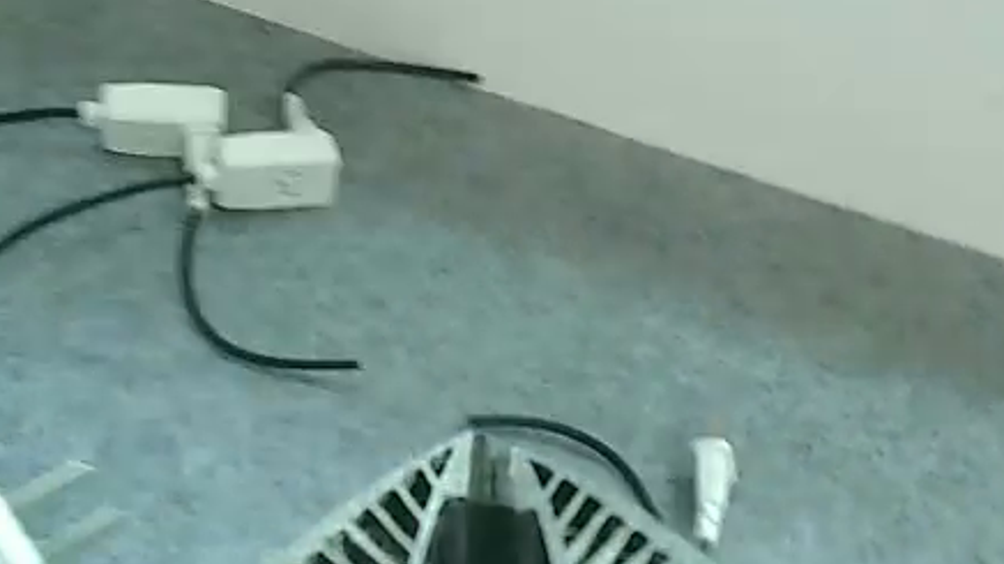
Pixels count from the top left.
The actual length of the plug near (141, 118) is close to 2.6 inches.
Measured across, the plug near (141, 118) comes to 1.3 inches.
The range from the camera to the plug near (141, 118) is 18.6 inches.
